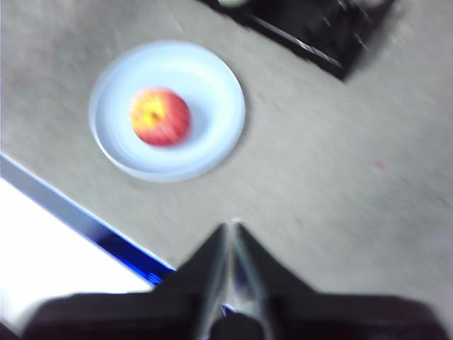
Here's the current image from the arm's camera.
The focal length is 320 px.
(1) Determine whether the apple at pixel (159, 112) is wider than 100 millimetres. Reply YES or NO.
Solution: NO
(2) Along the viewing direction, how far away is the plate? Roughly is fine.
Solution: 457 millimetres
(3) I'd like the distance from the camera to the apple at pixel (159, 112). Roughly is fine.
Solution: 370 millimetres
